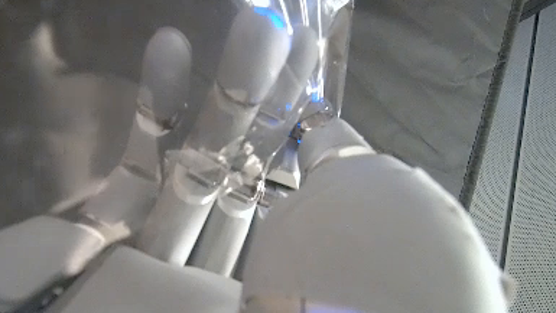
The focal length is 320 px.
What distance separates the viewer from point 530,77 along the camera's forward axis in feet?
6.394

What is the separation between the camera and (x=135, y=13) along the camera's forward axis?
16.99 inches

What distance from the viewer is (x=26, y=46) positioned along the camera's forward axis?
35.0cm

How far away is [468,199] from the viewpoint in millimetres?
699

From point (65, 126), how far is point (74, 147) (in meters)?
0.026

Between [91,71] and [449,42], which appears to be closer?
[91,71]

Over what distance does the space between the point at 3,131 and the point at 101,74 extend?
12.6 cm

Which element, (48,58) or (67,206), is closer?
(67,206)

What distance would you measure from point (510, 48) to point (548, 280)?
819 millimetres

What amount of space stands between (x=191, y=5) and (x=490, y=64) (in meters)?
0.701

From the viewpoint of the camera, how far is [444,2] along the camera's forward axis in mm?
804

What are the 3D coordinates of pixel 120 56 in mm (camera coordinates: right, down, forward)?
(-204, -118, 403)

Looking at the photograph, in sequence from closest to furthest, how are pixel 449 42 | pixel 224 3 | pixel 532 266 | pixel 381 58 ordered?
pixel 224 3, pixel 381 58, pixel 449 42, pixel 532 266

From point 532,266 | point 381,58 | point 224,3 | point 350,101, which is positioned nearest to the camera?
point 224,3

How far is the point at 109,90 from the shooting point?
383mm

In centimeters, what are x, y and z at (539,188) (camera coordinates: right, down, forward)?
(106.3, 13.5, 149.9)

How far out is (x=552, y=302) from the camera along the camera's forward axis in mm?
1179

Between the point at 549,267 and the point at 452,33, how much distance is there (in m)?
0.962

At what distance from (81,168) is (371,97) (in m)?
0.500

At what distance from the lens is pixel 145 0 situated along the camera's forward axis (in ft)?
1.461

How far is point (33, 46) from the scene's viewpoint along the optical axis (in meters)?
0.354

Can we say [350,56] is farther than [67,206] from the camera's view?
Yes

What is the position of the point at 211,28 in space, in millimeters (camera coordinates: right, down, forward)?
(-101, -173, 486)
